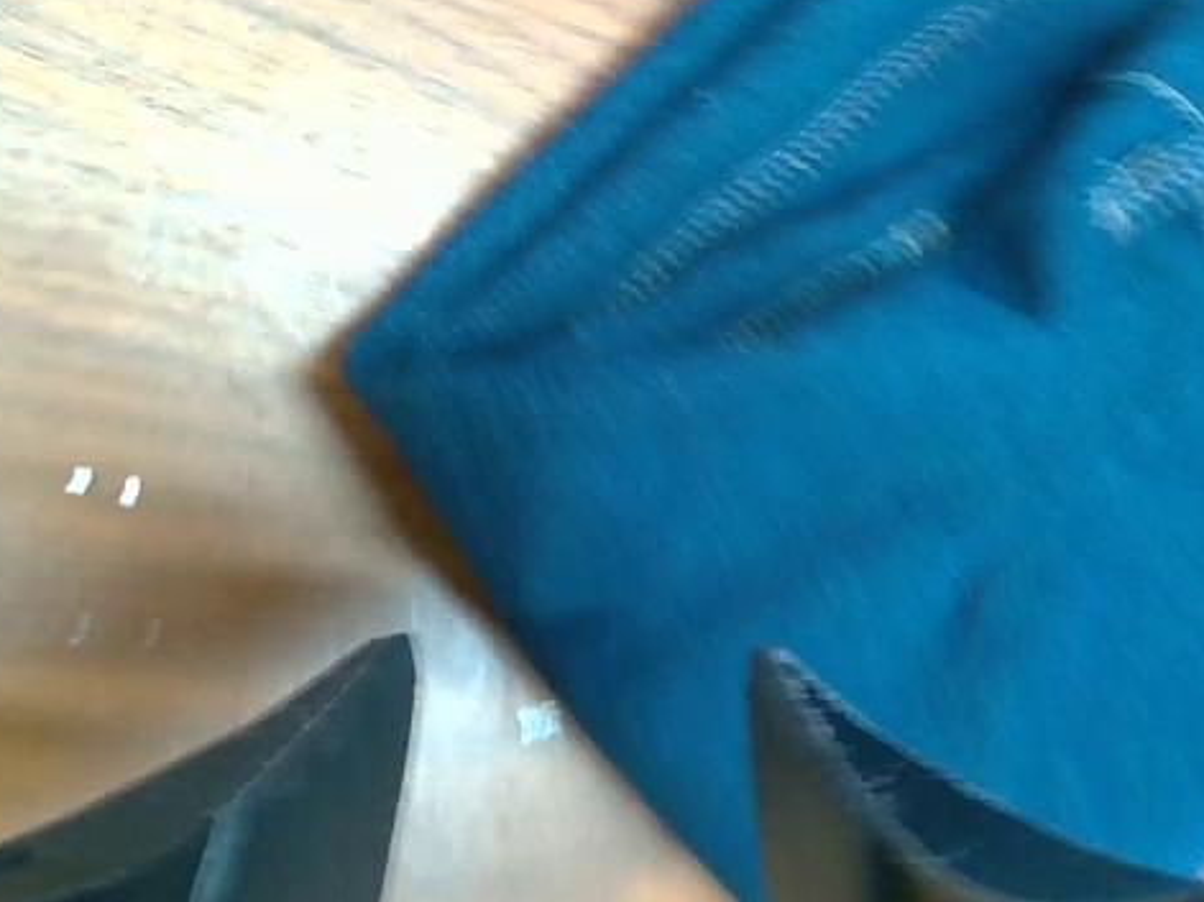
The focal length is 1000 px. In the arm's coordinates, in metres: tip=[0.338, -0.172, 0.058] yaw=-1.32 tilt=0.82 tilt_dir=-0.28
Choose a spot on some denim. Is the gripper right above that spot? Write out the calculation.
Denim: pixel (918, 341)
Spot straight below the gripper: (495, 616)
Gap right in the image ≈ 0.084 m
Gap up in the image ≈ 0.049 m
Image right, in the arm's axes = (cos(yaw), sin(yaw)) = (cos(-1.32), sin(-1.32)) = (0.248, -0.969)
Image up, in the arm's axes = (-sin(yaw), cos(yaw)) = (0.969, 0.248)
Move = gap right × image right + gap up × image up = 0.084 × (0.248, -0.969) + 0.049 × (0.969, 0.248) = (0.068, -0.069) m
New position = tip + move = (0.338, -0.172) + (0.068, -0.069) = (0.406, -0.241) m
Distance to move = √(0.068² + (-0.069)²) = 0.097 m
Lined up (within 0.02 m)? 0.097 ≥ 0.02, so no
